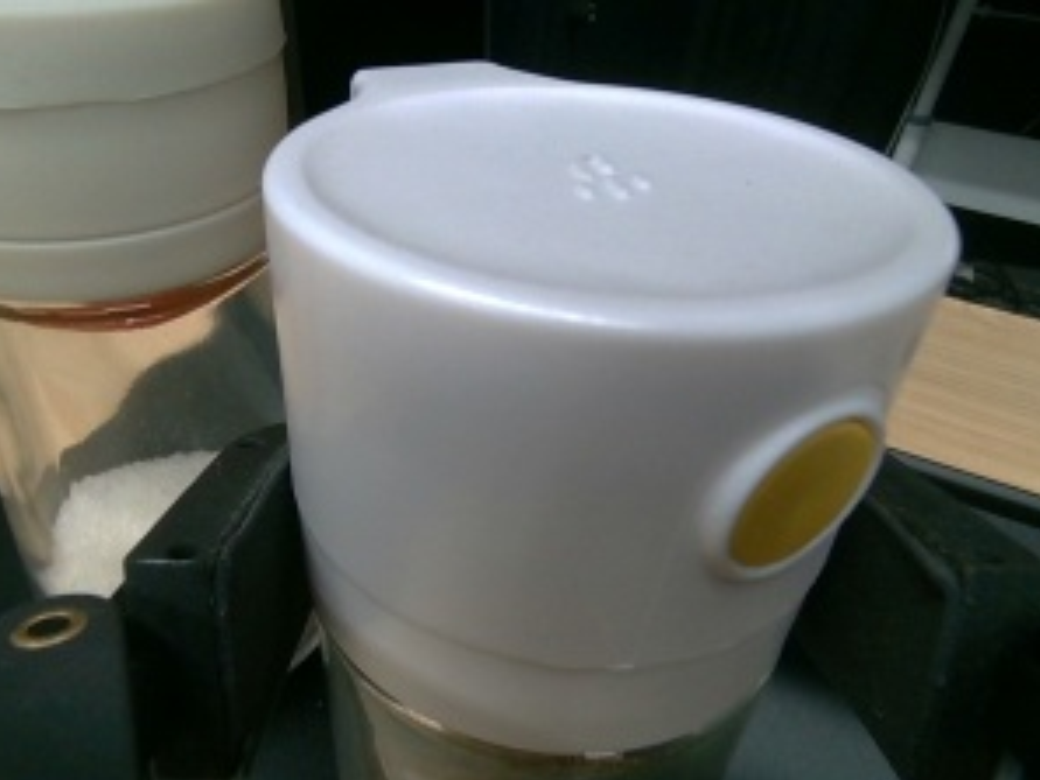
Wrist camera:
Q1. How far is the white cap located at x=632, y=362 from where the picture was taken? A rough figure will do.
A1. ~0.04m

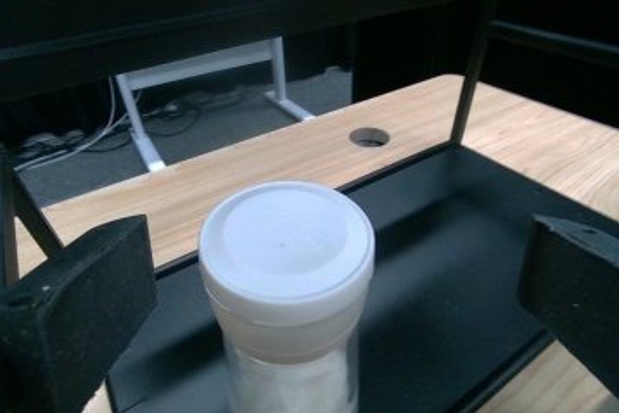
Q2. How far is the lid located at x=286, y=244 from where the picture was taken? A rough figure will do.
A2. ~0.12m

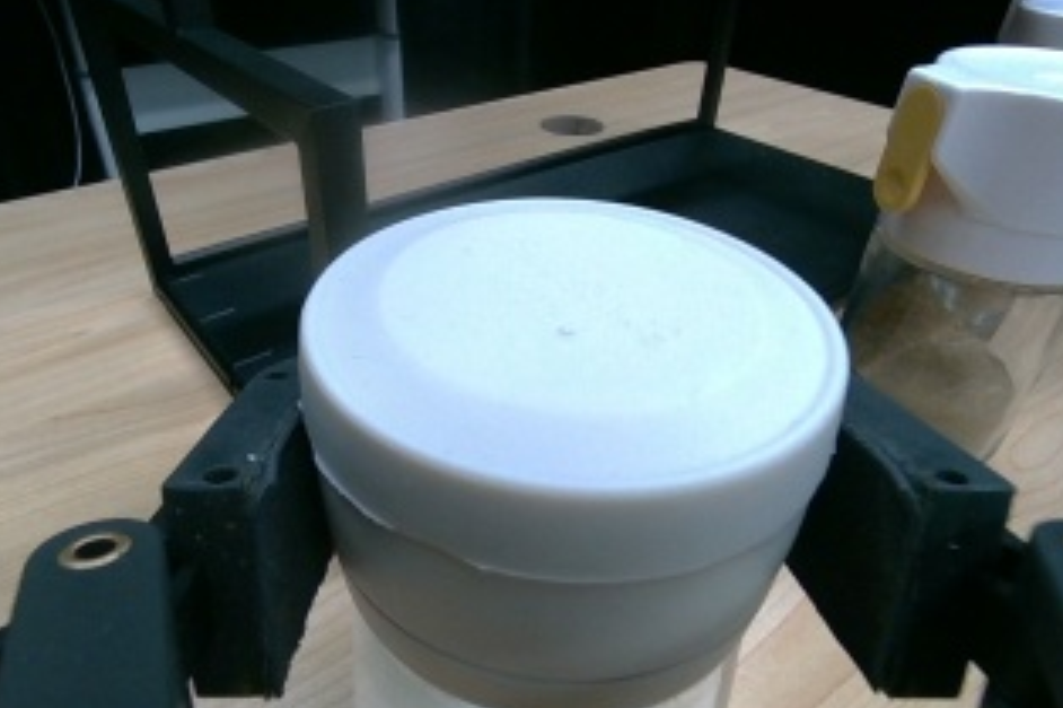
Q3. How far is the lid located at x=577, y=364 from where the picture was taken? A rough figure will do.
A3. ~0.06m

